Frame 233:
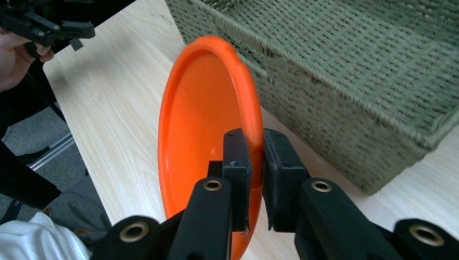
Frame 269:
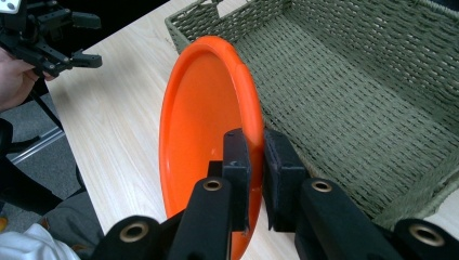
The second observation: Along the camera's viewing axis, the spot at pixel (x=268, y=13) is 46.0 cm out.
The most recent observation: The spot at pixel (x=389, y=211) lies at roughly 26.8 cm from the camera.
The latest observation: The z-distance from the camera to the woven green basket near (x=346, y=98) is 37.3 cm.
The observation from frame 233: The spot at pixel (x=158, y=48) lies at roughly 44.9 cm from the camera.
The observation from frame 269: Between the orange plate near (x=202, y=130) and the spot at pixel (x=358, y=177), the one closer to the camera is the orange plate near (x=202, y=130).
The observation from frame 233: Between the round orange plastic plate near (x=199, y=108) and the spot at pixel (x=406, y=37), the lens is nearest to the round orange plastic plate near (x=199, y=108).
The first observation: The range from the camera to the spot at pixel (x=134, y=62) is 44.7 cm.
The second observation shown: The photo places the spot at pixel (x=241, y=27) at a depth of 44.7 cm.
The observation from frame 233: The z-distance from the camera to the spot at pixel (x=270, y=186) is 8.1 cm.
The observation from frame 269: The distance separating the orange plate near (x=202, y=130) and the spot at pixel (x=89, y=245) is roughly 37.5 cm.
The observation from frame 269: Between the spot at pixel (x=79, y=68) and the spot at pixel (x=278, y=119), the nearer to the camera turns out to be the spot at pixel (x=278, y=119).
